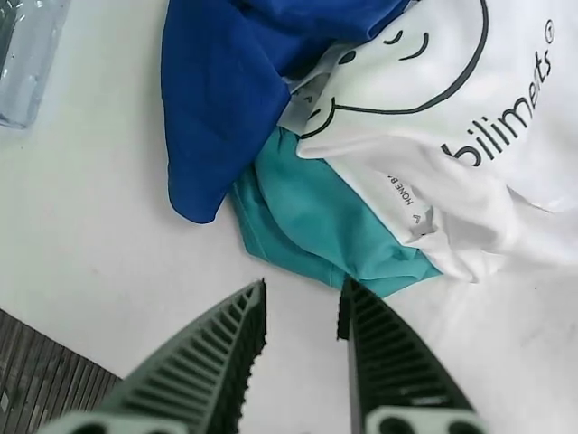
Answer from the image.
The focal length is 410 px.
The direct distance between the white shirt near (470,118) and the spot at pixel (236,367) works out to 152 millimeters.
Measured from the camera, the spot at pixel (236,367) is 95 millimeters away.
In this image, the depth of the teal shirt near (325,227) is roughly 252 millimeters.
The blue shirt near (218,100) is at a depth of 238 millimeters.
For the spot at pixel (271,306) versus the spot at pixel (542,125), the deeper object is the spot at pixel (271,306).
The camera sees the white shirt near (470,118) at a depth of 184 millimeters.
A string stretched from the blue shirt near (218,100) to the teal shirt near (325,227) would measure 99 millimeters.
